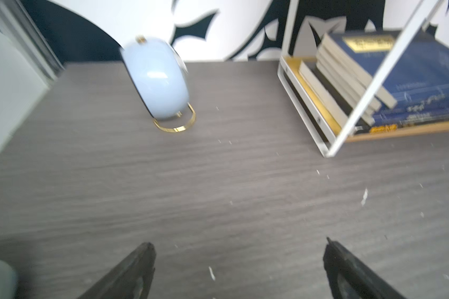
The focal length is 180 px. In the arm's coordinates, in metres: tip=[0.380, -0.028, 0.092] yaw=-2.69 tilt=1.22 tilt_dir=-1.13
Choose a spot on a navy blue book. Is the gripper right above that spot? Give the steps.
Navy blue book: pixel (432, 74)
Going straight down, the gripper lands at: (233, 283)
Error right in the image ≈ 0.234 m
Error up in the image ≈ 0.179 m
Image right, in the arm's axes = (cos(yaw), sin(yaw)) = (cos(-2.69), sin(-2.69)) = (-0.900, -0.436)
Image up, in the arm's axes = (-sin(yaw), cos(yaw)) = (0.436, -0.900)
Move = error right · image right + error up · image up = 0.234 · (-0.900, -0.436) + 0.179 · (0.436, -0.900) = (-0.133, -0.263) m
Target = tip + move = (0.380, -0.028) + (-0.133, -0.263) = (0.247, -0.291) m
Distance to move = √((-0.133)² + (-0.263)²) = 0.295 m
Lined up (within 0.02 m)? 0.295 ≥ 0.02, so no
